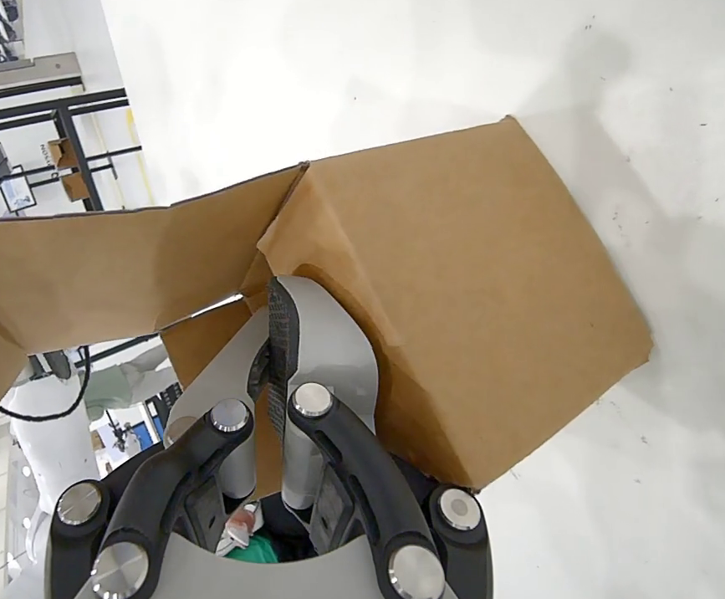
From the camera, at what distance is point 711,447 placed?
0.430ft

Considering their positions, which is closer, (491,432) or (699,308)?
(491,432)

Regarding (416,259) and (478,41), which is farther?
(478,41)

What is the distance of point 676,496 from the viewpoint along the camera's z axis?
0.145 metres

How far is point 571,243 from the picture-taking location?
127 millimetres

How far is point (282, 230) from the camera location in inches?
4.82

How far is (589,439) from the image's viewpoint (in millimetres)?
163

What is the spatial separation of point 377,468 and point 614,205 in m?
0.106

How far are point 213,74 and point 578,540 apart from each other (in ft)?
1.142

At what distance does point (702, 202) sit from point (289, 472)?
123 mm

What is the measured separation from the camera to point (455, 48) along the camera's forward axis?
0.147 metres

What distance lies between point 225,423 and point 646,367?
12.8cm

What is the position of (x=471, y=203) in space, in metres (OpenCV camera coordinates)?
(0.028, -0.026, 0.114)

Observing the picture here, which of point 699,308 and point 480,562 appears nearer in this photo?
point 480,562

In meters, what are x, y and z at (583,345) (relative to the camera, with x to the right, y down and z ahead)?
(0.058, 0.012, 0.117)

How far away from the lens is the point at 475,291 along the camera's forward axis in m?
0.107

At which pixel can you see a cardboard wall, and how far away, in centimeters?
[469,303], 10.6 centimeters

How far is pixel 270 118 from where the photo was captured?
250 mm
